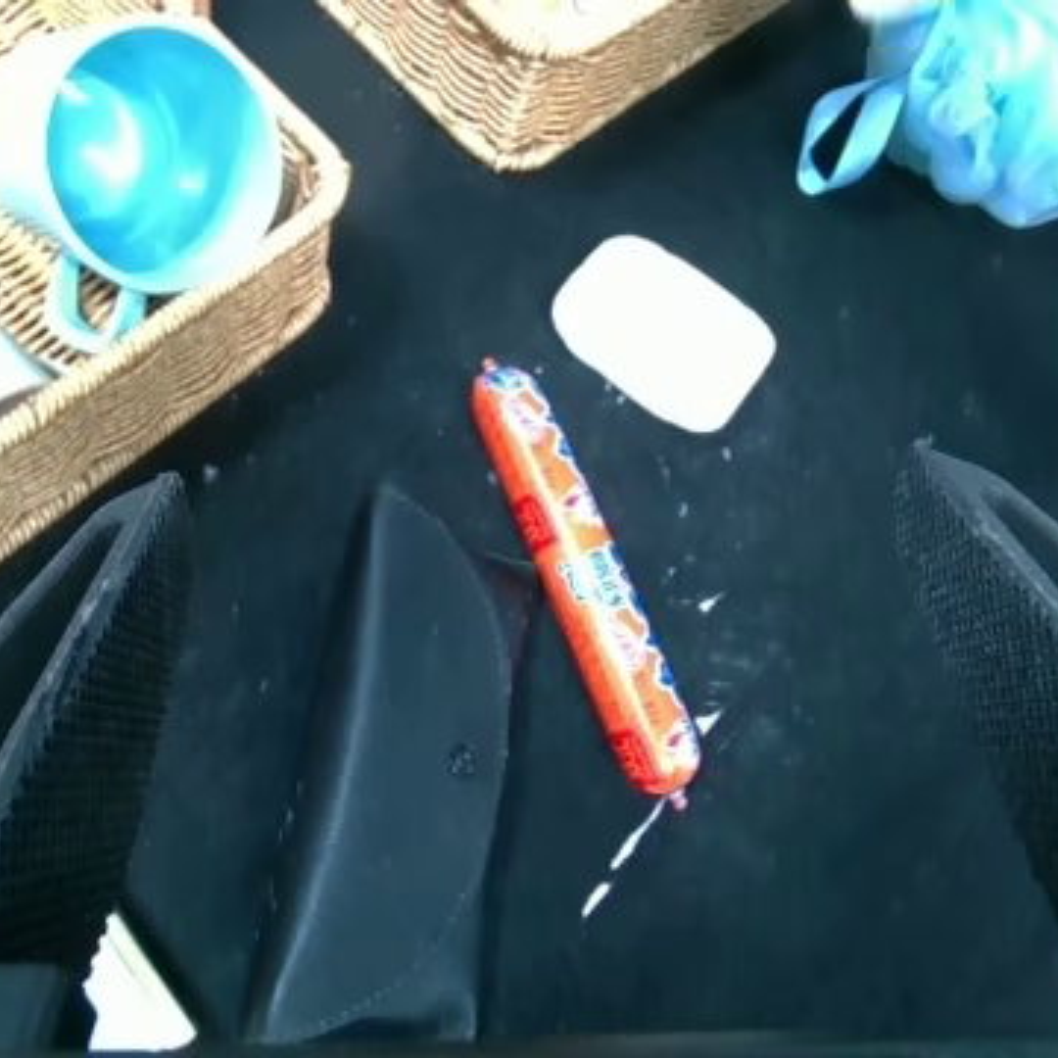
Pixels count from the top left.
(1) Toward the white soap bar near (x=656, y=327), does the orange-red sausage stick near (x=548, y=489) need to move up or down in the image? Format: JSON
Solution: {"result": "up"}
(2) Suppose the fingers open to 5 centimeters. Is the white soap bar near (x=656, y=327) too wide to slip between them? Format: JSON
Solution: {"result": true}
